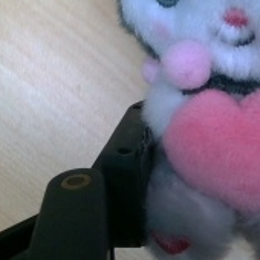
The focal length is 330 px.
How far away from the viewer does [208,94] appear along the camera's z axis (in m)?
0.07

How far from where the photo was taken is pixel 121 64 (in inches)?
6.55

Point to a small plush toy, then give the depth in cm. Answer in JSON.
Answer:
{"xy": [242, 74], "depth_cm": 7.2}

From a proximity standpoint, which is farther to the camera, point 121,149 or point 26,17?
point 26,17

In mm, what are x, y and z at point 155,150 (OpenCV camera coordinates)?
(7, 6, 91)

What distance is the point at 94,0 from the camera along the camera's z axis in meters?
0.17

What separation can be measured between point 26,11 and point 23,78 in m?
0.03

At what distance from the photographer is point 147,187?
0.277 feet

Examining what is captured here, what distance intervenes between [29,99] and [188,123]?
0.402ft

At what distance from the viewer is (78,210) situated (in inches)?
2.64

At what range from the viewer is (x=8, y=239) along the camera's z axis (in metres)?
0.07

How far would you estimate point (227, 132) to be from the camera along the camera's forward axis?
0.231 ft

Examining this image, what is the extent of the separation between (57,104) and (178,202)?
112 mm

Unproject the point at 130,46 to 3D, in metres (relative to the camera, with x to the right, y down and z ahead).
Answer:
(0.001, -0.041, 0.164)

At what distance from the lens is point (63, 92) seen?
17.5 centimetres

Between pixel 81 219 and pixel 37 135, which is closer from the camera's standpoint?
pixel 81 219

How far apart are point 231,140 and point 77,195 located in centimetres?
3.4

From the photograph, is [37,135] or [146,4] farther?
[37,135]
